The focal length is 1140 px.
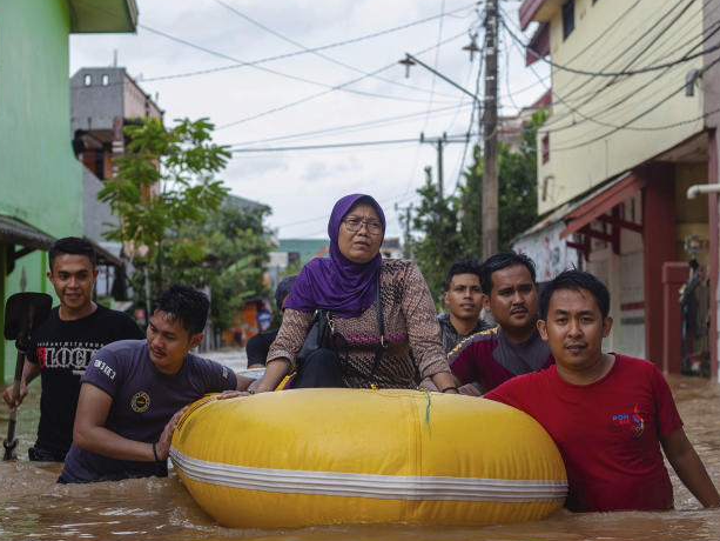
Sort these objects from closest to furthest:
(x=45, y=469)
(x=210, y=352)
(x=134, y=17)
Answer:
(x=45, y=469), (x=134, y=17), (x=210, y=352)

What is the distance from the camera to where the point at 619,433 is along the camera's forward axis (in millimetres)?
4705

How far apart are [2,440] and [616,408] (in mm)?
5958

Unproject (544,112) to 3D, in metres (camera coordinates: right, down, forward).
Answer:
(6.01, -5.15, 37.39)

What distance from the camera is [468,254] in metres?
35.5

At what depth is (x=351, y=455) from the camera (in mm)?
4404

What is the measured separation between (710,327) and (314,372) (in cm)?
1429

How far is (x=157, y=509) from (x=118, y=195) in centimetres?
1309

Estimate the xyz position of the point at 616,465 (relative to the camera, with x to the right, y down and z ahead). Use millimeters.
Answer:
(1076, 817, 4770)

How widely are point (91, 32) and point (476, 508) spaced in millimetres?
21940

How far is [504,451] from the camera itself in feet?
14.9

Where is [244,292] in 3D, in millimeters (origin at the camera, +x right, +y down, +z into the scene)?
(-5292, 1002, 52168)

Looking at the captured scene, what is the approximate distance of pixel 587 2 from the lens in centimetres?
2503

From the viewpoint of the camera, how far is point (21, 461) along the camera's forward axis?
24.0 ft

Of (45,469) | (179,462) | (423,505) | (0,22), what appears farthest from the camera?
(0,22)

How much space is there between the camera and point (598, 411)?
473cm

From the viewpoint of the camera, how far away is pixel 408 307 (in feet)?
18.4

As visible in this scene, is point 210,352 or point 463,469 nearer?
point 463,469

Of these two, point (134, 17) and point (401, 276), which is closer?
point (401, 276)

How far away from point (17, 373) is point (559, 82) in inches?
882

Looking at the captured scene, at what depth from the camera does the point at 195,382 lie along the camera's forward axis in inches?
233

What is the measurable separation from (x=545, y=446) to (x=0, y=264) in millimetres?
16300

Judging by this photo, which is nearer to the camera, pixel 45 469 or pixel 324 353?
pixel 324 353
